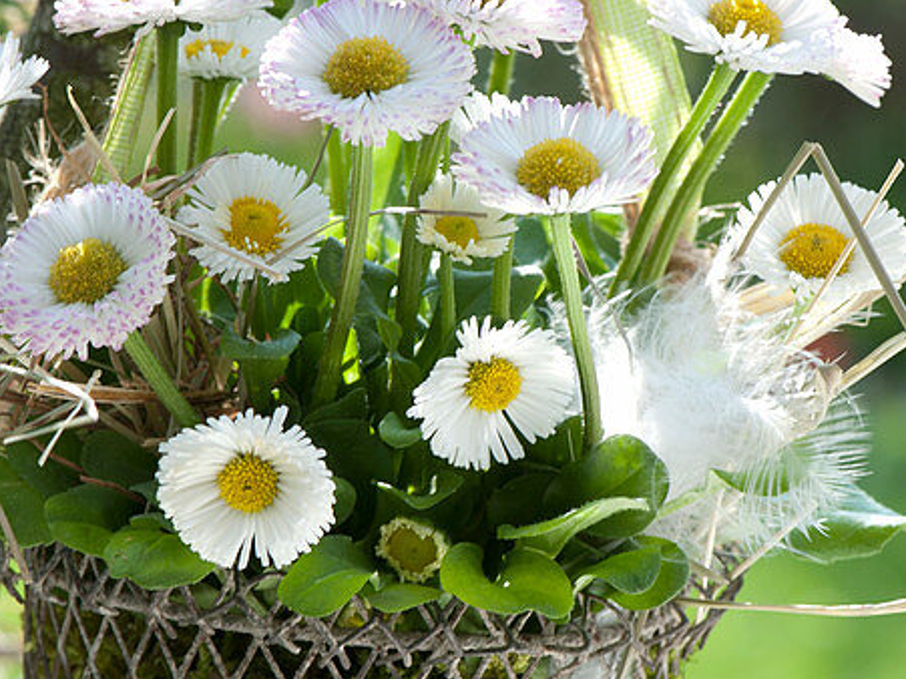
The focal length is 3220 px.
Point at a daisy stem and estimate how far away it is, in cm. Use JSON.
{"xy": [346, 270], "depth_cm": 58.2}
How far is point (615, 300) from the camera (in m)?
0.600
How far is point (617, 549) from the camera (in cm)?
58.5
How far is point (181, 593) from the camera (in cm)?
58.5
